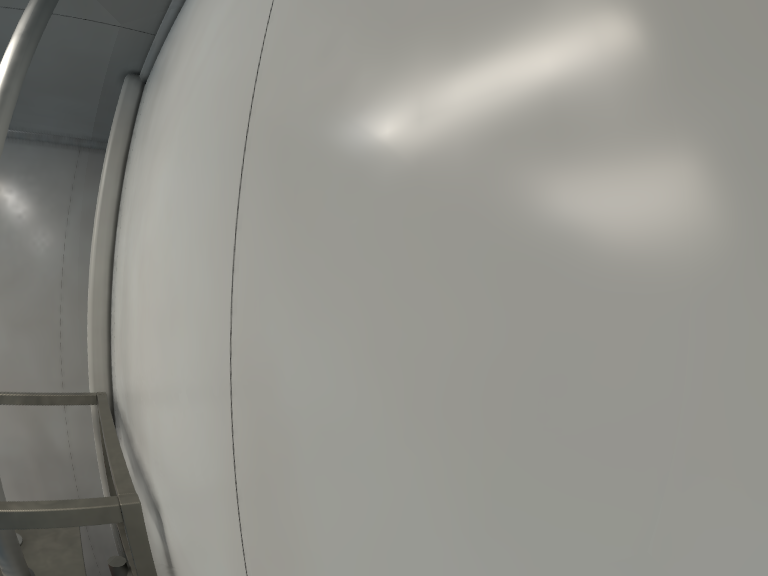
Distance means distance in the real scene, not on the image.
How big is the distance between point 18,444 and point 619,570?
8.202 ft

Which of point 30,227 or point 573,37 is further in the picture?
point 30,227

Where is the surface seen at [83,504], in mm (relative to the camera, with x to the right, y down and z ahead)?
(-461, 332, 406)

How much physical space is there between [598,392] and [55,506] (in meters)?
0.69

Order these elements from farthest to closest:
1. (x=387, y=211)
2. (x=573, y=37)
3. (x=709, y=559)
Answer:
1. (x=387, y=211)
2. (x=573, y=37)
3. (x=709, y=559)

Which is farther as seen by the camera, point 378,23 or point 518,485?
point 378,23

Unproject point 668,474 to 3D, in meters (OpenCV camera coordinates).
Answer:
(0.062, 0.041, 0.062)

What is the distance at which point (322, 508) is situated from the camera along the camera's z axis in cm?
15.2

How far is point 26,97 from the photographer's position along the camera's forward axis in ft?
3.44

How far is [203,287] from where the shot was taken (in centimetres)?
27.7

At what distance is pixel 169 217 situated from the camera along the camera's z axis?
40.0 cm

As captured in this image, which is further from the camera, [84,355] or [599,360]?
[84,355]

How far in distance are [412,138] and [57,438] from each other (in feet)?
7.92

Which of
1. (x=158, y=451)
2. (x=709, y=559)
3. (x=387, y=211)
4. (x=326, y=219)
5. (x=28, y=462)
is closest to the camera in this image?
(x=709, y=559)

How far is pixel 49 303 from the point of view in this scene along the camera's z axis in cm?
151.8

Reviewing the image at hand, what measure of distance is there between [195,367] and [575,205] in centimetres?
29.8

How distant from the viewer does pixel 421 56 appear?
0.12m

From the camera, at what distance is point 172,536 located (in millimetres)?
428

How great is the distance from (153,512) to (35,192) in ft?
6.29

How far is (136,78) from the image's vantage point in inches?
43.84

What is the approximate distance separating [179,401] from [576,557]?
0.36m

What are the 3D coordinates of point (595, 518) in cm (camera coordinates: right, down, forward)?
(5.1, 5.6, 7.3)

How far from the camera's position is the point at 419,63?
124mm
